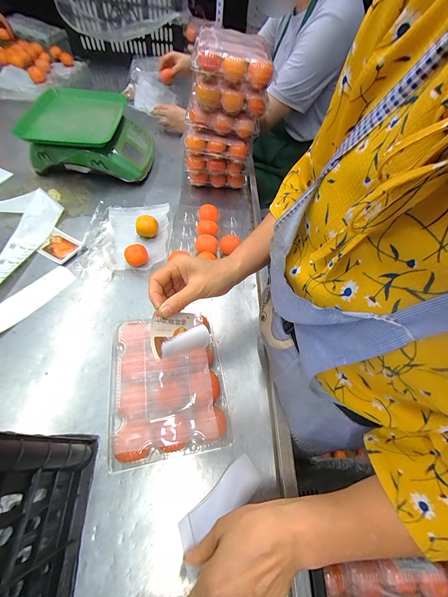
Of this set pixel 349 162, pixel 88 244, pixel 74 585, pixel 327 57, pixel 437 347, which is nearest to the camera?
pixel 437 347

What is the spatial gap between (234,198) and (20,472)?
26.67 inches

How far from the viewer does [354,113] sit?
0.221m

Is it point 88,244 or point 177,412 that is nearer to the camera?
point 177,412

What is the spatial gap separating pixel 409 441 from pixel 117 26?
1505mm

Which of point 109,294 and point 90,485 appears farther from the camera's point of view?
point 109,294

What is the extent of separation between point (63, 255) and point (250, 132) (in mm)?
515

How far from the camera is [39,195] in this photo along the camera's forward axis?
59.7cm

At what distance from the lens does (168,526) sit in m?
0.318

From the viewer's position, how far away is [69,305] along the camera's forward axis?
0.477 m

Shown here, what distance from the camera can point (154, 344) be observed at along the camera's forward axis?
0.892 ft

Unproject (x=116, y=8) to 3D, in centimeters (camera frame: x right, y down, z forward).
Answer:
(-38.6, -104.6, 87.6)

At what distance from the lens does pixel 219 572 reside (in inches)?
8.43

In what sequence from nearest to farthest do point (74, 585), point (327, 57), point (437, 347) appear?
point (437, 347) → point (74, 585) → point (327, 57)

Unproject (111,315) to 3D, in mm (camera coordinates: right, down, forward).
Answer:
(-217, 33, 470)

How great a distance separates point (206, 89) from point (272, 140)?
46.7cm

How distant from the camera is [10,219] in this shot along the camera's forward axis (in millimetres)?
591

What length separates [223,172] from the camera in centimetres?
65.0

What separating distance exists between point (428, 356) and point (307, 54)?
2.645ft

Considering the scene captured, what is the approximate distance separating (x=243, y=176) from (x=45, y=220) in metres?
0.510

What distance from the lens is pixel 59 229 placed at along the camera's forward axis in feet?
1.927

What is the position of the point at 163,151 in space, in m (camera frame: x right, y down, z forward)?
(-0.197, -0.481, 0.796)

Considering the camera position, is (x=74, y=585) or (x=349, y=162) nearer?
(x=349, y=162)
